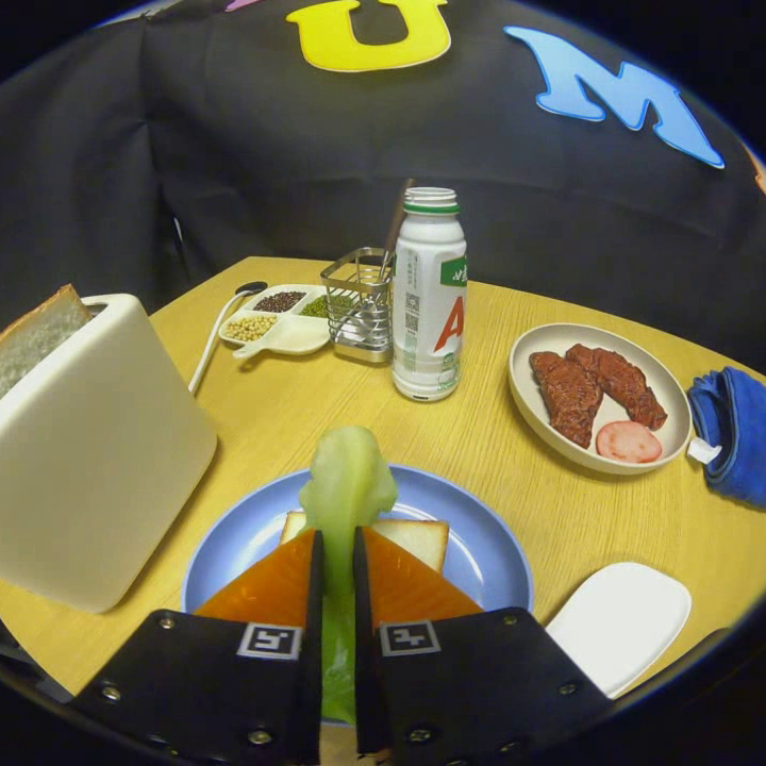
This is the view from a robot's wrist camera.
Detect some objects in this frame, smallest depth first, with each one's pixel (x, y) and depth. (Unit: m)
1. blue plate: [484, 560]; 0.179 m
2. bread slice: [428, 540]; 0.187 m
3. white bottle: [429, 281]; 0.222 m
4. brown fried chicken: [572, 397]; 0.256 m
5. brown fried chicken: [621, 380]; 0.261 m
6. metal wire basket: [356, 284]; 0.309 m
7. white divided tray: [294, 333]; 0.404 m

